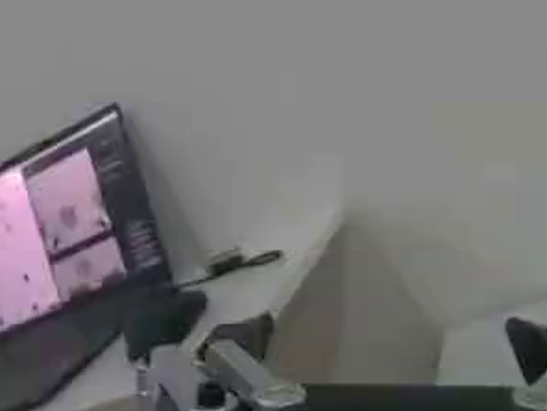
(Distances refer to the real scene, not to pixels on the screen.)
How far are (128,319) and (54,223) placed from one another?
371mm

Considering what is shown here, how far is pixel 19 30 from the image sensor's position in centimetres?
90.9

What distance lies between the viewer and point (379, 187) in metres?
0.773

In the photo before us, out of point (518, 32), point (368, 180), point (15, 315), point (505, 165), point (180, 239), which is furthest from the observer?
point (15, 315)

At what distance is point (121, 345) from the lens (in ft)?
2.251

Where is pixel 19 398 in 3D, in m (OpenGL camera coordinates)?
(-0.250, -0.193, -0.664)

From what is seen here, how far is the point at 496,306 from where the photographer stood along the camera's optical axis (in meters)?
0.763

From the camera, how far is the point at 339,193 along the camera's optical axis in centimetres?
79.8

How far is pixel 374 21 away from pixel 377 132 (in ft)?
0.443

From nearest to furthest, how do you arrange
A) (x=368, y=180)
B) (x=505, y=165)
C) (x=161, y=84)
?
(x=505, y=165) < (x=368, y=180) < (x=161, y=84)

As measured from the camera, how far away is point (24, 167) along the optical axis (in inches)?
37.98

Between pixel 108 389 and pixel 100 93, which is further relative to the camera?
pixel 100 93

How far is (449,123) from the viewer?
27.90 inches

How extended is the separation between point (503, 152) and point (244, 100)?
33.7 cm

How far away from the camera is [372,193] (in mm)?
779

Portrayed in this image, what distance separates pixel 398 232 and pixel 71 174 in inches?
18.67

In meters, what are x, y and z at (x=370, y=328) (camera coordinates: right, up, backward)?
(0.138, -0.171, -0.848)

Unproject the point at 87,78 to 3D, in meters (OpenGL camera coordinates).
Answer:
(-0.254, 0.178, -0.889)

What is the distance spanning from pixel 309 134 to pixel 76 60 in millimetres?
352

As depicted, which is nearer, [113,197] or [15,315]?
[113,197]

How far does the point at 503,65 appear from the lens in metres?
0.662

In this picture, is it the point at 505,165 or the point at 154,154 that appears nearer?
the point at 505,165

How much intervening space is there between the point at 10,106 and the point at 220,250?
0.382m
